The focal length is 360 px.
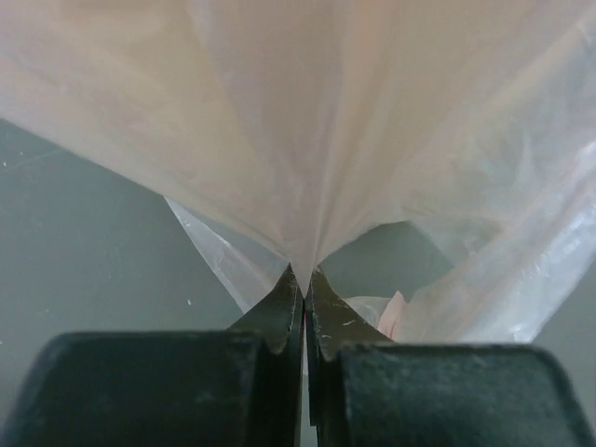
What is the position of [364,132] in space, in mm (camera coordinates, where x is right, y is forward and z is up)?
(44, 260, 65)

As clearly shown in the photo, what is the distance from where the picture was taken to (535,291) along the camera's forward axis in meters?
0.235

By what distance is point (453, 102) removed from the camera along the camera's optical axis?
25.8cm

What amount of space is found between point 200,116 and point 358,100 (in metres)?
0.127

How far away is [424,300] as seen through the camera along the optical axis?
25.2 cm

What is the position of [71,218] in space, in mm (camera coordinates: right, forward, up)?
(-209, 326, 5)

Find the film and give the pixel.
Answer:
(307, 122)

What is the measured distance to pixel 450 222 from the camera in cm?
25.8

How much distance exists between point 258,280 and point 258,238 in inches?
1.24

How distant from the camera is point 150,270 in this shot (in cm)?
30.1

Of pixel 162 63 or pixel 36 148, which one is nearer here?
pixel 162 63

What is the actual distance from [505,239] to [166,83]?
11.38 inches

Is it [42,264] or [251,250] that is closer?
[251,250]

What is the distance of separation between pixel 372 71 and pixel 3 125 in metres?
0.367

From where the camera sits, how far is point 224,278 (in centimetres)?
28.5

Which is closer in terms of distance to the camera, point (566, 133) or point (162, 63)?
point (566, 133)

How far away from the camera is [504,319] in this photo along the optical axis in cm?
23.5

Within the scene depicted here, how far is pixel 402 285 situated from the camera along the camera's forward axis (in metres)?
0.258
